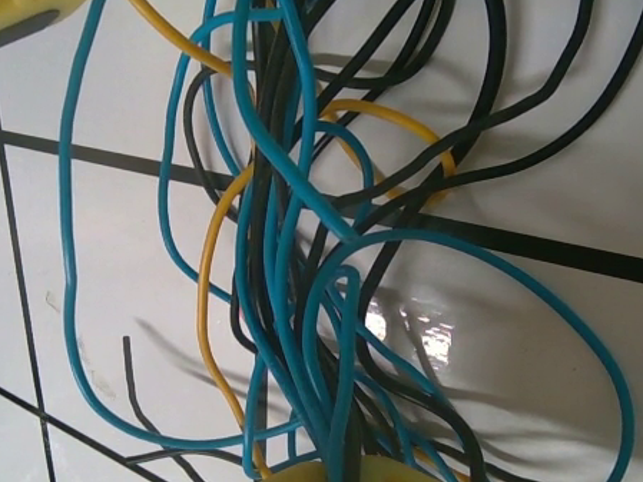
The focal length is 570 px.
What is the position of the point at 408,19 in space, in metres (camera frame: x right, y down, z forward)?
(0.015, -0.038, 0.099)

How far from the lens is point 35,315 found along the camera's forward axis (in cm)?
18.7

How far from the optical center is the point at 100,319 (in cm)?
16.9

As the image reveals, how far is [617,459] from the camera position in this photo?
3.75 inches

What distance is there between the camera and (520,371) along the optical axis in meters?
0.102

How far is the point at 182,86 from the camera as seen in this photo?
0.425 feet

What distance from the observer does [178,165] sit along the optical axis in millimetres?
136

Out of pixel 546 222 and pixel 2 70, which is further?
pixel 2 70

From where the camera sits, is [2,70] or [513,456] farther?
[2,70]

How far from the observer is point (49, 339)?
0.612 ft

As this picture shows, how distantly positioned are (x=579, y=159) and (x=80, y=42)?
0.116m

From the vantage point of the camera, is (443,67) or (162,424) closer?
(443,67)

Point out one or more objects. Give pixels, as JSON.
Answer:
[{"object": "cables", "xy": [302, 265]}]

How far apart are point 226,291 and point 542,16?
88 millimetres

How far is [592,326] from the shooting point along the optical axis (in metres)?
0.094

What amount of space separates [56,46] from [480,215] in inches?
4.59

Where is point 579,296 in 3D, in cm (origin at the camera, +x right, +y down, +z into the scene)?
(4.4, 0.9, 9.4)

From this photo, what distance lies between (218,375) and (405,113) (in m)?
0.079
